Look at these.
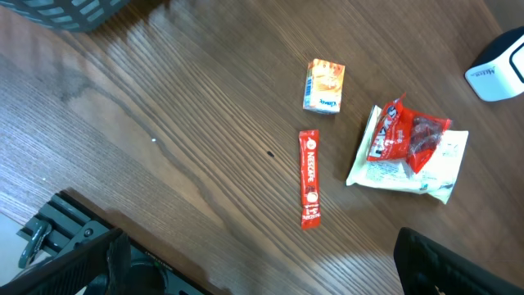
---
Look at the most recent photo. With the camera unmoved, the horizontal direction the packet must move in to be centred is left.
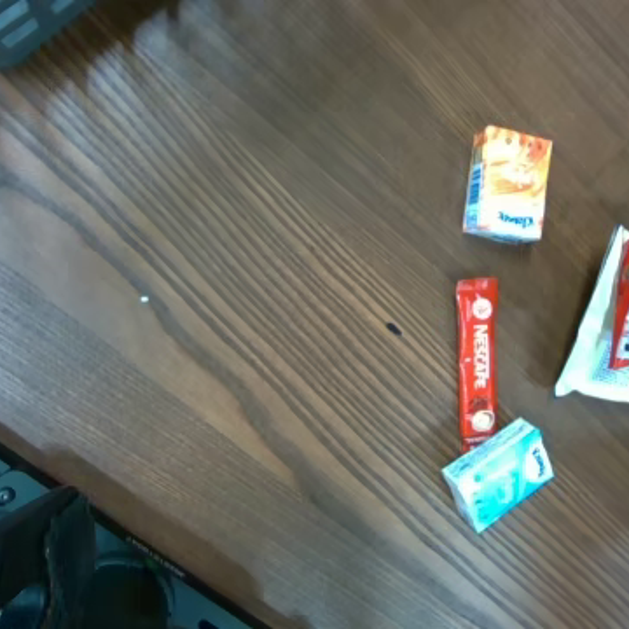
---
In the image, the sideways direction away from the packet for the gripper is left.
